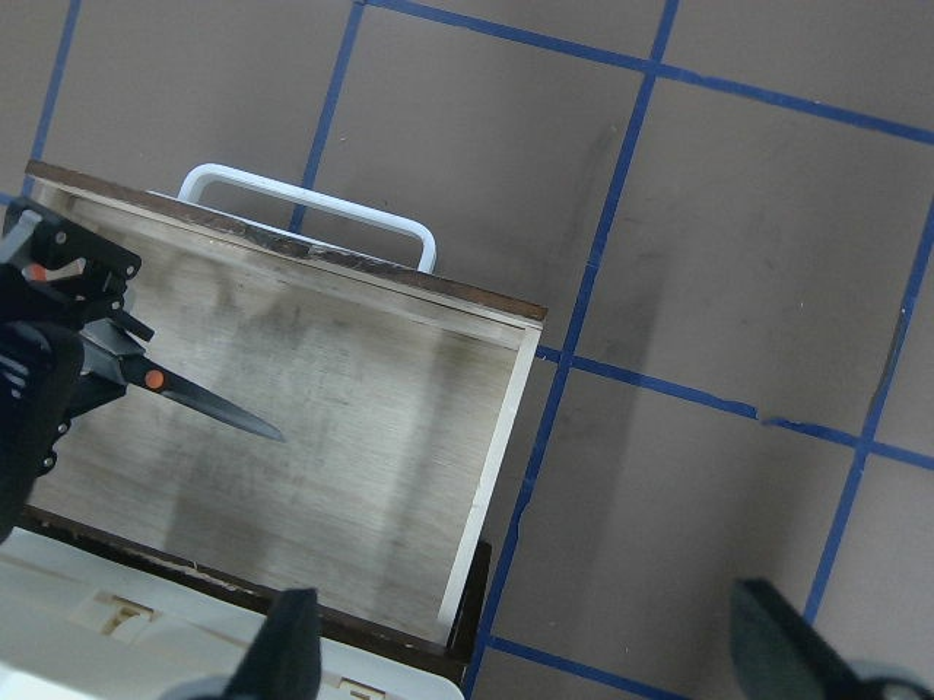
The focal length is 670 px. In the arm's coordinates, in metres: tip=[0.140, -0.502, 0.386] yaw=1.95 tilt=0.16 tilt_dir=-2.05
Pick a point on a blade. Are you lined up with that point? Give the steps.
Blade: pixel (140, 371)
Spot straight below the gripper: (537, 433)
Error right in the picture ≈ -0.223 m
Error up in the picture ≈ 0.057 m
Picture right, in the arm's axes = (cos(yaw), sin(yaw)) = (cos(1.95), sin(1.95)) = (-0.370, 0.929)
Picture up, in the arm's axes = (-sin(yaw), cos(yaw)) = (-0.929, -0.370)
Move = error right * picture right + error up * picture up = -0.223 * (-0.370, 0.929) + 0.057 * (-0.929, -0.370) = (0.030, -0.228) m
Goal = tip + move = (0.140, -0.502) + (0.030, -0.228) = (0.170, -0.730) m
Distance to move = sqrt(0.030^2 + (-0.228)^2) = 0.230 m
Lined up (within 0.02 m)? 0.230 >= 0.02, so no
